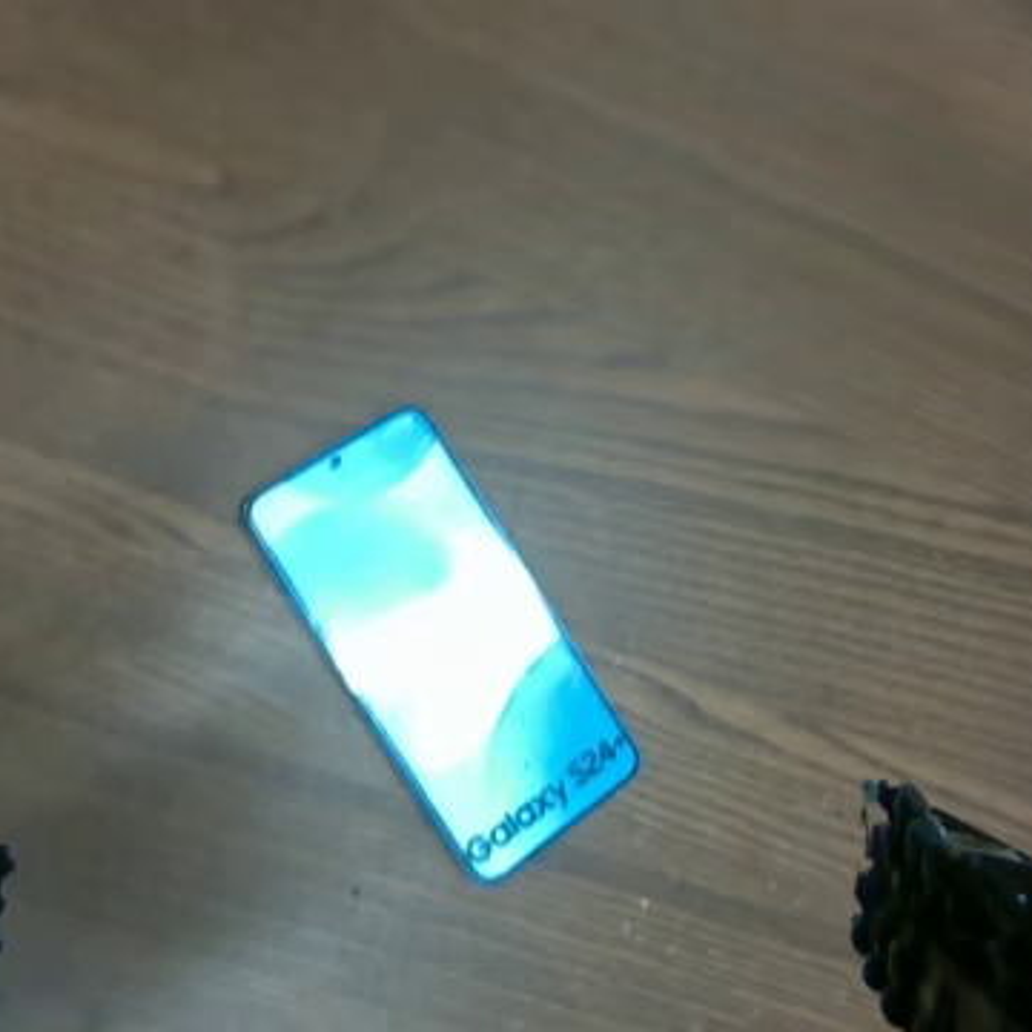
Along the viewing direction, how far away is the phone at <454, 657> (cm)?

32.7

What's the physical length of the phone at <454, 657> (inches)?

6.1

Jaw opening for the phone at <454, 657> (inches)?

2.9

